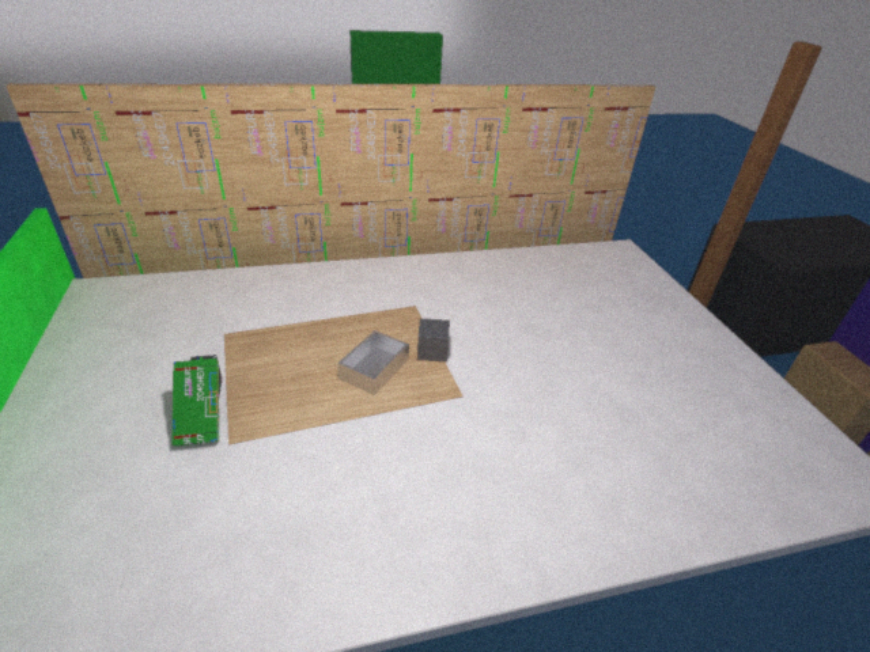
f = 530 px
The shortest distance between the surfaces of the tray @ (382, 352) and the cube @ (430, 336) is 1.6 cm.
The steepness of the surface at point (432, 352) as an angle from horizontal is 90°.
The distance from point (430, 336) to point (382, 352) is 10.6 cm.
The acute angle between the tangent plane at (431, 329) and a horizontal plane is 0°.
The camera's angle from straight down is 53°.
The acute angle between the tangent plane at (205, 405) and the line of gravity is 55°.
